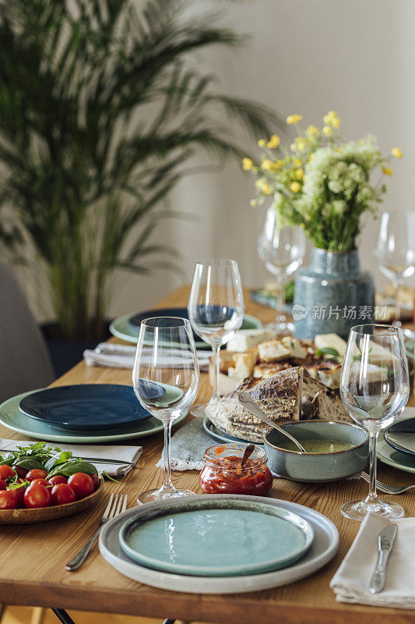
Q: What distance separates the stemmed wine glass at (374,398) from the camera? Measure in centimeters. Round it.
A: around 133 cm
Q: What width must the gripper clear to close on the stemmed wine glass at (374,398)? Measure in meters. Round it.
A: around 0.08 m
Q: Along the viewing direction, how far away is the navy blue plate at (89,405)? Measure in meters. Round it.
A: around 1.75 m
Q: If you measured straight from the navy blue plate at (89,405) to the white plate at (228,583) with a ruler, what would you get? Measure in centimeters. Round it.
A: around 63 cm
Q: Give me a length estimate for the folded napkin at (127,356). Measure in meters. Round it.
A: around 0.24 m
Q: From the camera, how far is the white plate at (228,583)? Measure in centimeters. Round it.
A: around 117 cm
